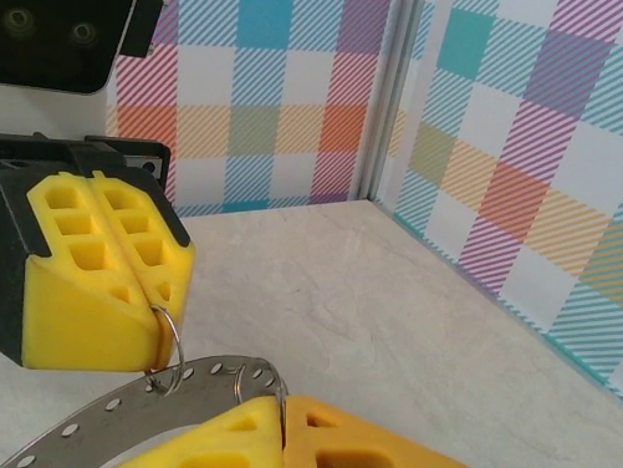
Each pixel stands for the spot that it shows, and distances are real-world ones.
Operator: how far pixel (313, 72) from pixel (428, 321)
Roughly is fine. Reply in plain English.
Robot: I get 0.44 metres.
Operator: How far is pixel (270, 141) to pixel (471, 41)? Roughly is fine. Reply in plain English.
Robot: 0.34 metres
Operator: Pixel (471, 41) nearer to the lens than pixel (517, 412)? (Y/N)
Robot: N
